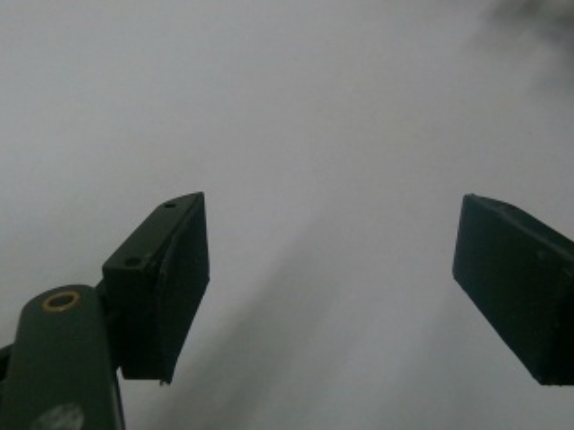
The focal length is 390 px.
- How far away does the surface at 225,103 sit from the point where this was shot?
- 20.1 cm.
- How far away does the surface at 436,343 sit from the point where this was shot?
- 14.6 cm.
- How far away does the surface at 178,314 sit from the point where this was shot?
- 7.9 cm.
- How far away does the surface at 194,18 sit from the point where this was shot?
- 23.6 cm.
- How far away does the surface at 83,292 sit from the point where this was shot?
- 7.1 cm.
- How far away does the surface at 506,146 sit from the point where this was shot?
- 21.6 cm.
